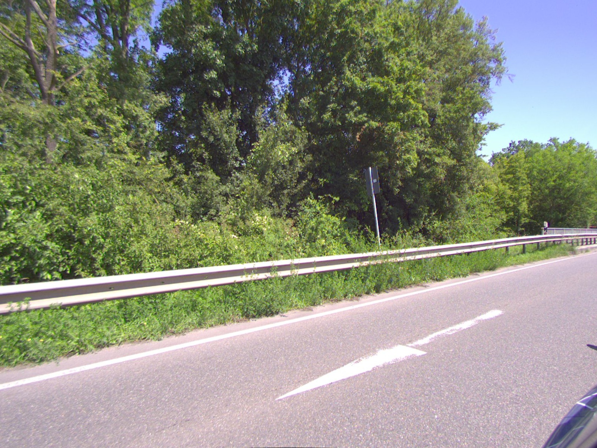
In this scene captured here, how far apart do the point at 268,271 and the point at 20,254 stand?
12.8ft

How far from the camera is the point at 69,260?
625 centimetres

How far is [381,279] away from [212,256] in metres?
3.80

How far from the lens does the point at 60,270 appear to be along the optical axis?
6.07 m

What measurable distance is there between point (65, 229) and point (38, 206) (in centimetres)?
72

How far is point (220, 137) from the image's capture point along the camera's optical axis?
37.6ft

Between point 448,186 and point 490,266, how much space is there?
5.78 m

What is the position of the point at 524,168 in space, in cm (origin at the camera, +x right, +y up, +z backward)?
(3290, 777, -5464)

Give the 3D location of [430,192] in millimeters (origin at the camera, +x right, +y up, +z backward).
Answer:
(6350, 1460, -18019)

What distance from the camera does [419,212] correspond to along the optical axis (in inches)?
617

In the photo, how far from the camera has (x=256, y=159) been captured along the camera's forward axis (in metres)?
12.8

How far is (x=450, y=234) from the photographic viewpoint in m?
16.3

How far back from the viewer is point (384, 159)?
43.9 feet

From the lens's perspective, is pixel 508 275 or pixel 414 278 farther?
pixel 508 275

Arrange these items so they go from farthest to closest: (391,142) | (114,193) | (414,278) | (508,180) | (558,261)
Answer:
(508,180), (558,261), (391,142), (414,278), (114,193)

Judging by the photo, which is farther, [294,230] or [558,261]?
[558,261]

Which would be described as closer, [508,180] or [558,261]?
[558,261]

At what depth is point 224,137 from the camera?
10.9 m

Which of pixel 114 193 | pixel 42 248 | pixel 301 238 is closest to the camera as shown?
pixel 42 248

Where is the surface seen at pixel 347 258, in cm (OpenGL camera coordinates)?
(101, -70, -771)

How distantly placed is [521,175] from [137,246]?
6062 cm

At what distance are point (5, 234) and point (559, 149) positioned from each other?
6740 cm

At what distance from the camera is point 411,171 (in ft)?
47.2
